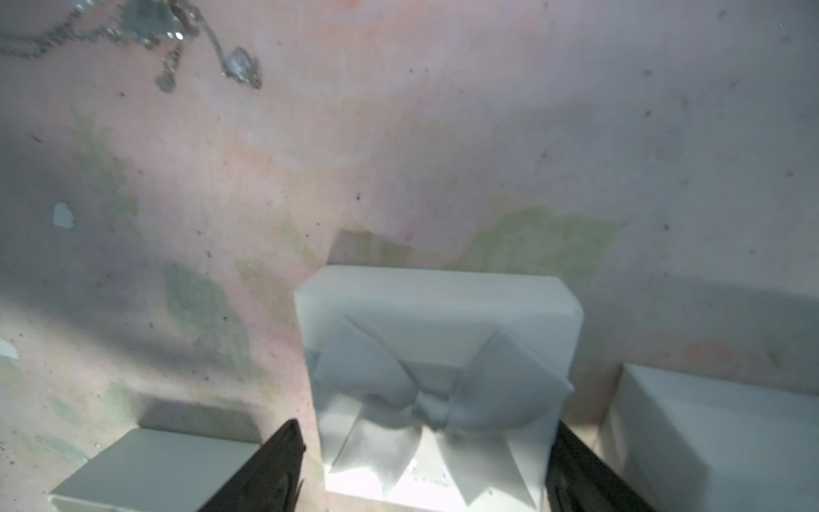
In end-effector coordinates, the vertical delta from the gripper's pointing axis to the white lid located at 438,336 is 4 centimeters up.
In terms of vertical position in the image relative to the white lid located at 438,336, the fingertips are further down.
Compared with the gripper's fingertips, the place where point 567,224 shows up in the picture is higher.
